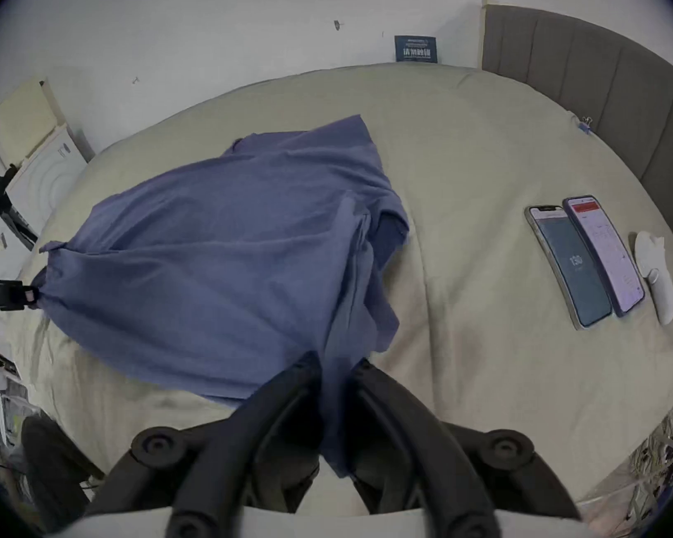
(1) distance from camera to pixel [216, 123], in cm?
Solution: 45.7 centimeters
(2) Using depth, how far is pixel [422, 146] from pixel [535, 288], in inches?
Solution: 8.9 inches
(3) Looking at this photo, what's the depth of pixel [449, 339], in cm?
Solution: 15.4 centimeters
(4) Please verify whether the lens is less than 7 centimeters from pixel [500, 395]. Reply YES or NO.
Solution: NO
